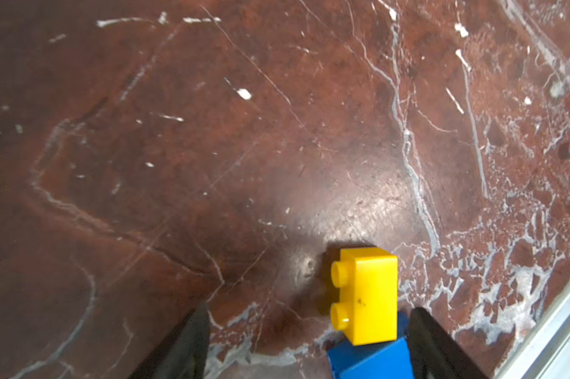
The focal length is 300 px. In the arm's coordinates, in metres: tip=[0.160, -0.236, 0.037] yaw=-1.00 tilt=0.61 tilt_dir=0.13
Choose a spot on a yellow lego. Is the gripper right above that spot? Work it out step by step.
Yellow lego: at (364, 273)
Where the gripper would land: (284, 290)
Error right in the image ≈ 0.028 m
Error up in the image ≈ 0.009 m
Image right, in the arm's axes = (cos(yaw), sin(yaw)) = (cos(-1.00), sin(-1.00)) = (0.540, -0.841)
Image up, in the arm's axes = (-sin(yaw), cos(yaw)) = (0.841, 0.540)
Move = error right · image right + error up · image up = 0.028 · (0.540, -0.841) + 0.009 · (0.841, 0.540) = (0.023, -0.019) m
New position = tip + move = (0.160, -0.236) + (0.023, -0.019) = (0.183, -0.255) m
Length of the move = √(0.023² + (-0.019)²) = 0.030 m
Lined up (within 0.02 m)? 0.030 ≥ 0.02, so no
